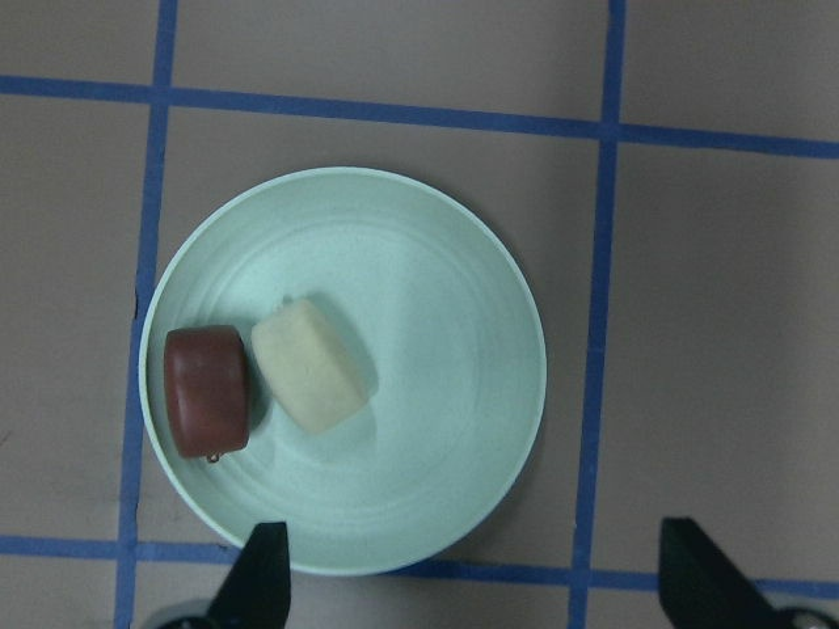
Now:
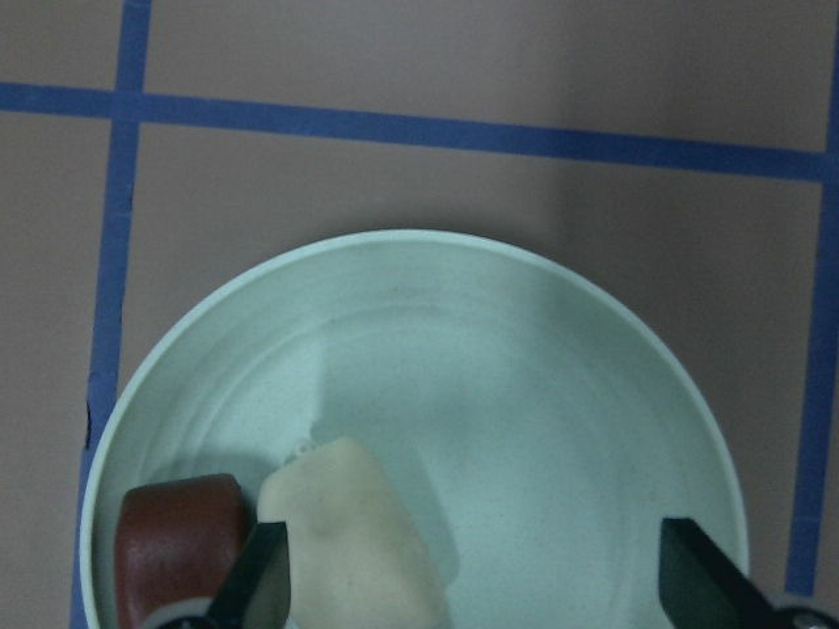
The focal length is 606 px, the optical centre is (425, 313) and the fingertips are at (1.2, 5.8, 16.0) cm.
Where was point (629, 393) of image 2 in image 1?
[481, 271]
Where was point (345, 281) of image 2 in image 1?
[302, 202]
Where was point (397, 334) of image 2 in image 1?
[337, 238]
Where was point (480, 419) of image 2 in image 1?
[390, 291]
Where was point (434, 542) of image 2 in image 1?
[362, 367]
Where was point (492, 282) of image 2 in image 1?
[394, 201]
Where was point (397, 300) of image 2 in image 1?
[336, 215]
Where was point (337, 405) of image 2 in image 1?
[299, 283]
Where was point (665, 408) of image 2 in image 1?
[501, 278]
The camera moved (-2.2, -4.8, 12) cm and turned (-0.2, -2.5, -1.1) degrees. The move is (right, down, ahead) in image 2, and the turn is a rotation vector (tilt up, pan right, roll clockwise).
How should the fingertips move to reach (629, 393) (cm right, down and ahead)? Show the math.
Match in image 1: (481, 271)
Lens distortion: small
Corrected for the turn = (481, 271) rotated by (0.2, 2.5, 1.1) degrees = (509, 270)
Shift in y = 270 − 393 = -123 px
Pixels from centre = 270 − 313 = -43 px
Depth = (focal length × move down − pixels from centre × move ahead) ÷ shift = (606 × (-4.8) − (-43) × 12) ÷ (-123) = (-2908.8 − (-516)) ÷ (-123) = -2392.8 ÷ (-123) = 19.5 cm
Right of the camera = (x − centre x) × depth ÷ focal length = (629 − 425) × 19.5 ÷ 606 = 6.6 cm
Down from the camera = (y − centre y) × depth ÷ focal length = (393 − 313) × 19.5 ÷ 606 = 2.6 cm
Offset = (right, down, depth) − fingertips = (6.6, 2.6, 19.5) − (1.2, 5.8, 16.0) = (5.4, -3.2, 3.5) cm
If I closed now, would that point be between the fingertips? no
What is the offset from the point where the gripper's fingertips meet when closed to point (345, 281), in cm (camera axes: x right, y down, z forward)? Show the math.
Match in image 1: (302, 202)
Lens distortion: small
Corrected for the turn = (302, 202) rotated by (0.2, 2.5, 1.1) degrees = (331, 199)
Shift in y = 199 − 281 = -82 px
Pixels from centre = 199 − 313 = -114 px
Depth = (focal length × move down − pixels from centre × move ahead) ÷ shift = (606 × (-4.8) − (-114) × 12) ÷ (-82) = (-2908.8 − (-1368)) ÷ (-82) = -1540.8 ÷ (-82) = 18.8 cm
Right of the camera = (x − centre x) × depth ÷ focal length = (345 − 425) × 18.8 ÷ 606 = -2.5 cm
Down from the camera = (y − centre y) × depth ÷ focal length = (281 − 313) × 18.8 ÷ 606 = -1.0 cm
Offset = (right, down, depth) − fingertips = (-2.5, -1.0, 18.8) − (1.2, 5.8, 16.0) = (-3.7, -6.8, 2.8) cm
If I closed now, would that point be between the fingertips? no
